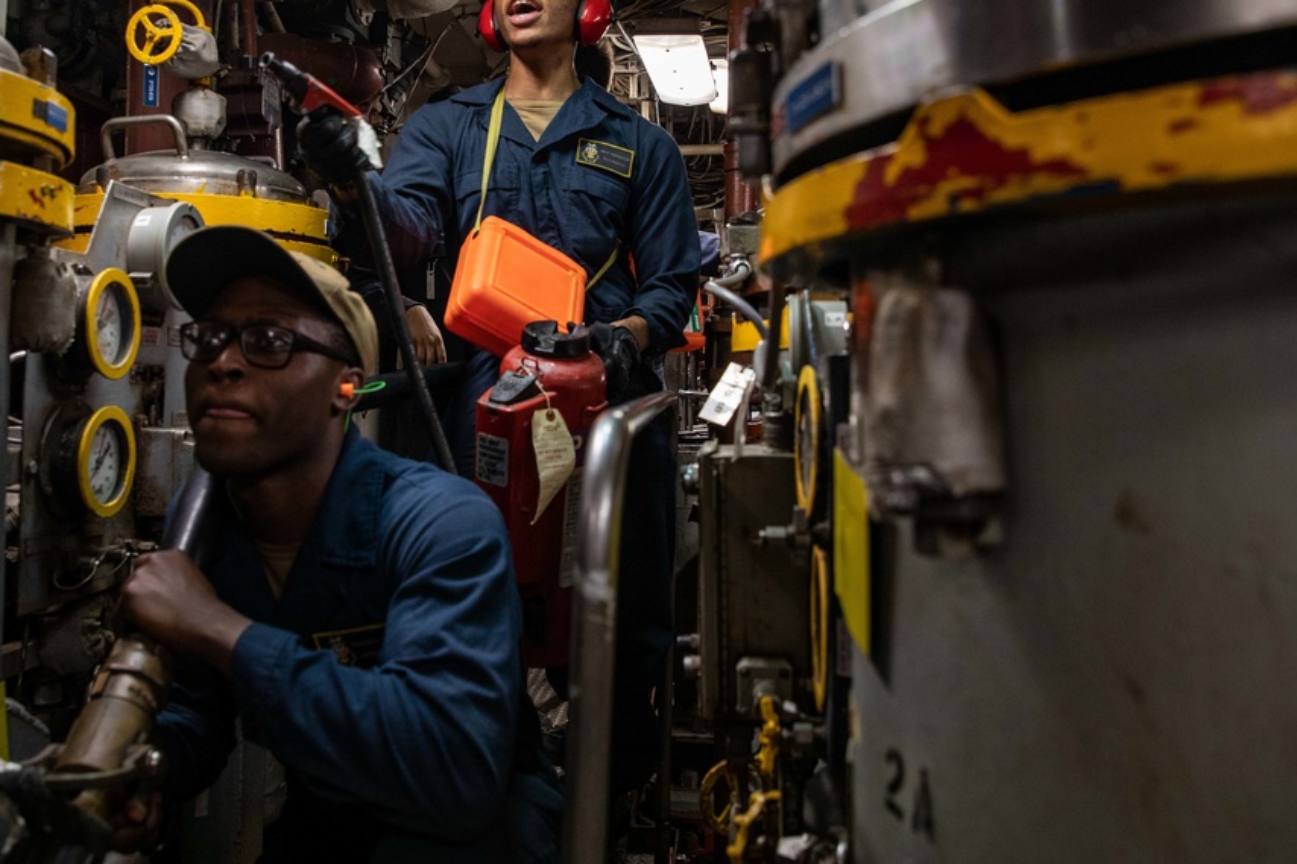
What's the overall length of the red fire extinguisher?

About 1.6 ft

Would the red fire extinguisher go between two walls 0.26 ft apart? Answer yes or no.

No

What is the depth value of the red fire extinguisher?

About 5.5 ft

